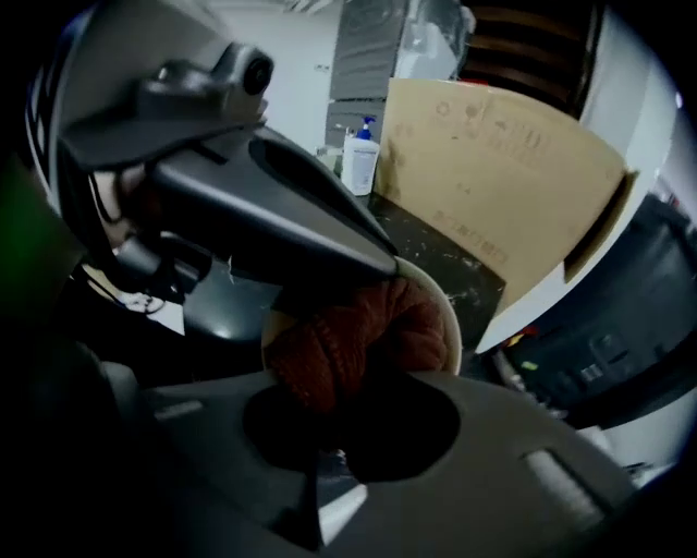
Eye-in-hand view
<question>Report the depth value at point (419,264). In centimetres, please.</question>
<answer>27.3 centimetres or so.</answer>
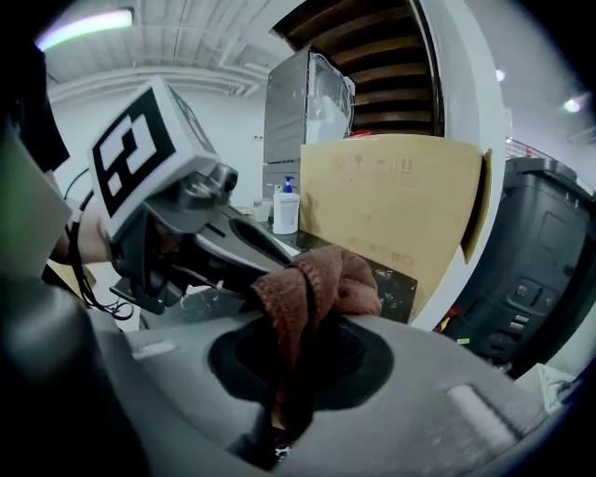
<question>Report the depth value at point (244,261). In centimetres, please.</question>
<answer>8.1 centimetres or so.</answer>
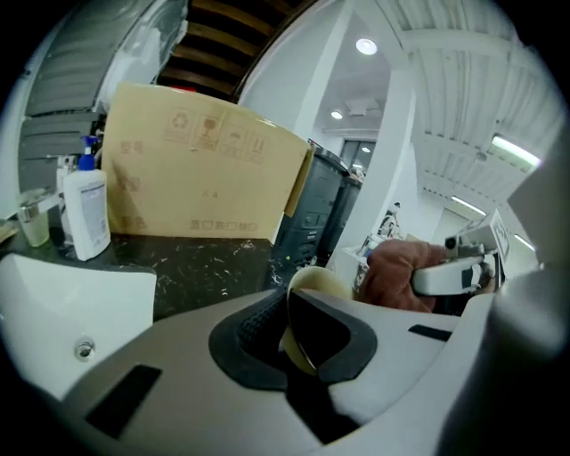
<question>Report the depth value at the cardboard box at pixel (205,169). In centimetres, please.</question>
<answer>26.7 centimetres or so.</answer>
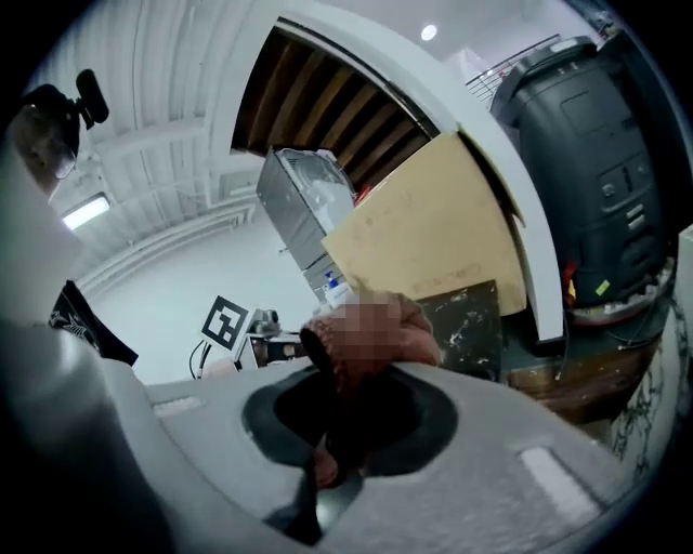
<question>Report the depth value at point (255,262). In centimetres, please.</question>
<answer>249.2 centimetres or so.</answer>
